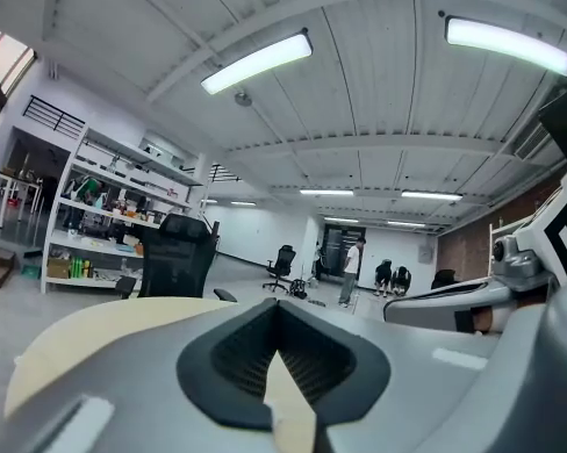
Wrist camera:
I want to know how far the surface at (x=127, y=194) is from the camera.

4.9 m

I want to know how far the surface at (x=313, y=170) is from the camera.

3.7 m

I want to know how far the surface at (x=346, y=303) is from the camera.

3.8 m

